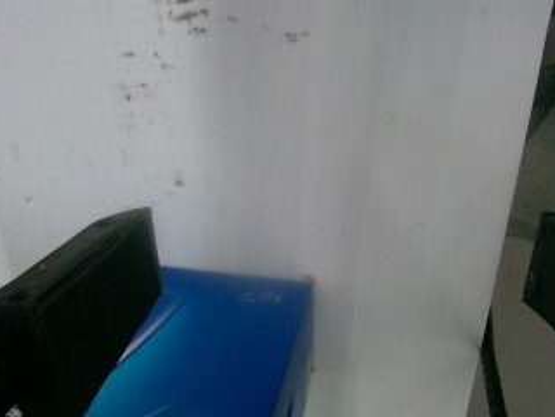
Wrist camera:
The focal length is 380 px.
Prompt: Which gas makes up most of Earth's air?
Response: Nitrogen.

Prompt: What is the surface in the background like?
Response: It is a plain white surface with some dark smudges and specks.

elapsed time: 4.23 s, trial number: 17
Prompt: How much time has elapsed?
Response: The elapsed time is 4.23 s.

Prompt: How far into the scene is the blue box at (214, 346), counting from the camera? Measure in inches. Tell me briefly.
Response: Looks like 9.6 inches.

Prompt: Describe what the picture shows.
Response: A blue box sits against a marked white surface, with black gripper fingers at the left and right edges.

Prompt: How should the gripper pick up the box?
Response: Grip opposite sides gently, without crushing it.

